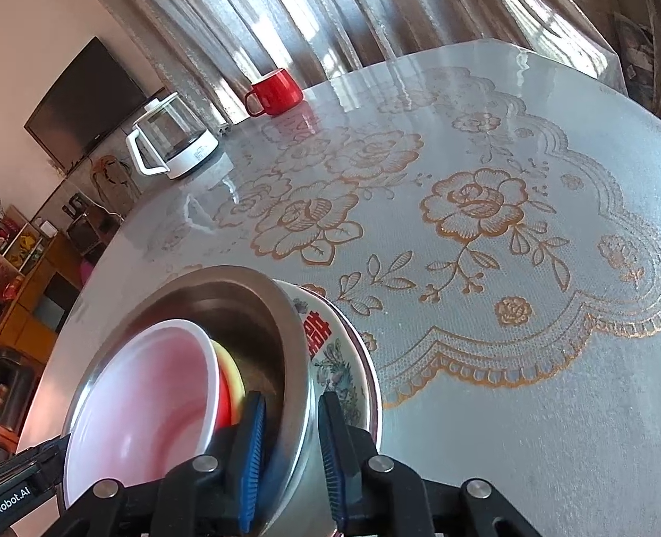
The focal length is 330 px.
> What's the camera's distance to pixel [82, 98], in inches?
57.7 inches
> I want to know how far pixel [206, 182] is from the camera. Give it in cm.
52.4 centimeters
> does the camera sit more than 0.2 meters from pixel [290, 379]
no
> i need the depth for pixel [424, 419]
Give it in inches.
5.7 inches
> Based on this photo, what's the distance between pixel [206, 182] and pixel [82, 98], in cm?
193.9 centimeters
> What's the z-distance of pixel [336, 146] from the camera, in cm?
39.7 centimeters
